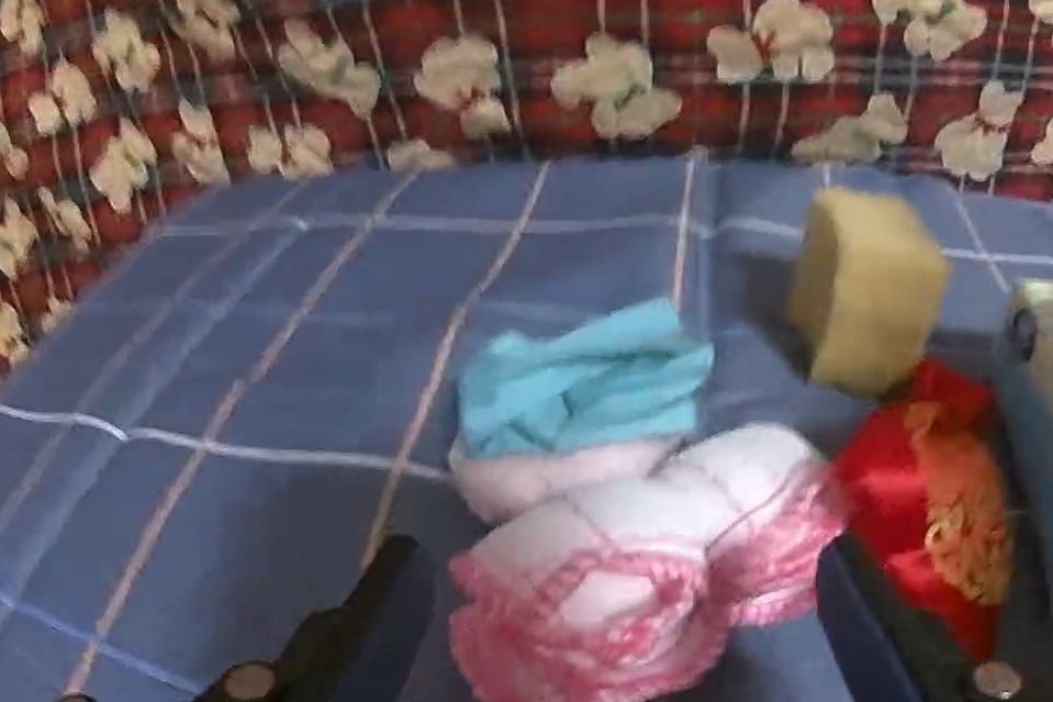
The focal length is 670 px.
When the yellow sponge is moved to the teal cloth at (625, 378), does it go right or left in the photo?

left

vertically in the picture, does the red satin pouch go down or up to reach the yellow sponge?

up

In the wrist camera image, does the red satin pouch need to be moved right or left to be at the teal cloth at (625, 378)?

left

Is the teal cloth at (625, 378) too big across to fit between gripper fingers set to 0.08m? Yes or no?

no

